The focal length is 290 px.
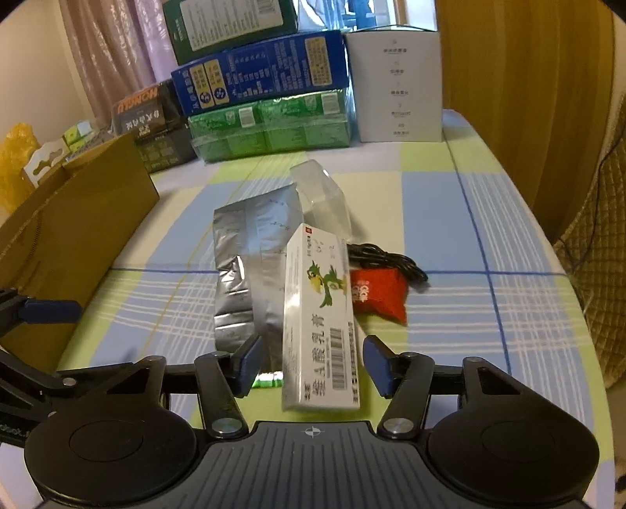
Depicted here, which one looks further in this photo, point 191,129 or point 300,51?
point 191,129

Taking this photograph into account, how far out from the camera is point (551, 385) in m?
0.143

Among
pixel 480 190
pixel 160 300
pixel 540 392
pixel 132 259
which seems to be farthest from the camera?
pixel 132 259

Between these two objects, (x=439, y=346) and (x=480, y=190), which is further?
(x=480, y=190)

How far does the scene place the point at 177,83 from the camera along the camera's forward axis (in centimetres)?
37.3

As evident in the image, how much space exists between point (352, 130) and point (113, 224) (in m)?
0.385

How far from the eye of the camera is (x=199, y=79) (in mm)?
365

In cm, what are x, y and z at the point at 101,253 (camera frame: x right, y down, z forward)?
(-27.3, -2.3, 30.9)

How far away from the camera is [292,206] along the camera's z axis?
0.255 metres

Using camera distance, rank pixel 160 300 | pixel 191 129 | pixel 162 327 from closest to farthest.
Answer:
pixel 162 327 < pixel 160 300 < pixel 191 129

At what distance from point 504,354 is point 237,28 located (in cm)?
48.6

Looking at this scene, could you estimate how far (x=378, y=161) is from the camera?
378 mm

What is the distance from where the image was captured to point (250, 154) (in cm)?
45.2

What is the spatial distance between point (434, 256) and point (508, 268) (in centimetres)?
7.1

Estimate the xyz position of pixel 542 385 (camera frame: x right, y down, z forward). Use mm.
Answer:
(161, 80, 145)

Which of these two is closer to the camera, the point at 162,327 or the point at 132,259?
the point at 162,327

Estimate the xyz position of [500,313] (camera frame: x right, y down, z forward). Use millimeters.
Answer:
(148, 34, 194)

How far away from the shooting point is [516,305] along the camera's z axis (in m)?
0.195

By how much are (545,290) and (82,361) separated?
0.452 metres

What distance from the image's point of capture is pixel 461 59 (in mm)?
413

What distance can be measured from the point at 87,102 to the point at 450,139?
2143 millimetres

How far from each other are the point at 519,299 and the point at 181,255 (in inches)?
13.57

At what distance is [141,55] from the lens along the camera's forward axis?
3.430ft
